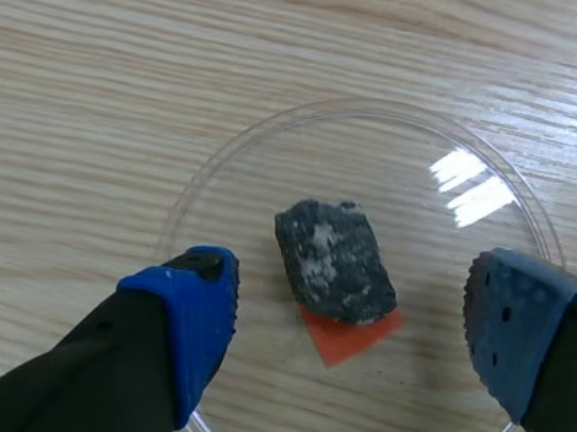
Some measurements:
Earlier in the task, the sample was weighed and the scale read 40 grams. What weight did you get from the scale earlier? 40 grams
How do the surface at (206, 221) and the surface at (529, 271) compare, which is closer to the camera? the surface at (529, 271)
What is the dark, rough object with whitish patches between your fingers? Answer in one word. Rock
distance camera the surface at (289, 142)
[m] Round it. Its depth is about 0.14 metres.
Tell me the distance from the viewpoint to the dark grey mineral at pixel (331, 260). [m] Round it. Roughly 0.12 metres from the viewpoint.
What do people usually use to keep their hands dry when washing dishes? Rubber gloves
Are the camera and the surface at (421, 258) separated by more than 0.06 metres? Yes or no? Yes.
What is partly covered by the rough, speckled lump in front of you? A small orange-red piece is partly under the lump.
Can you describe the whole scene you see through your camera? A clear round dish sits on a table with a light wood-grain surface, and a dark grey rock with pale patches is in the middle of the view beside an orange-red piece. My two gripper fingers, with blue pads, reach in from the left and right. Bright light reflects off the upper right of the dish.
